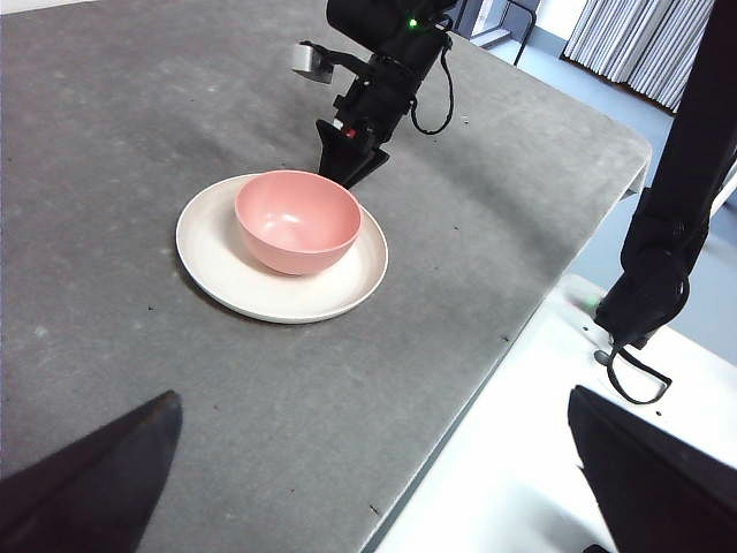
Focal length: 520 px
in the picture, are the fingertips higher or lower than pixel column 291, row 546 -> higher
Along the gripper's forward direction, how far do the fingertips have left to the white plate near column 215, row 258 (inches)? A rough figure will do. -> 14in
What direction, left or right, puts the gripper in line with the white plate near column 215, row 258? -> left
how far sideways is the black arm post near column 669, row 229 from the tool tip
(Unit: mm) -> right 260mm
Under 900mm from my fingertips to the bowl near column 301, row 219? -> yes
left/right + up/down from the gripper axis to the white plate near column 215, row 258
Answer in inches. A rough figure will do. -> left 6in, down 3in
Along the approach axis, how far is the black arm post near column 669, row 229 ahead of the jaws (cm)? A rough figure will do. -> 35cm
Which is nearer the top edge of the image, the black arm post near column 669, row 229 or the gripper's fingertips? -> the black arm post near column 669, row 229
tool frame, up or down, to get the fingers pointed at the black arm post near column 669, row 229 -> down
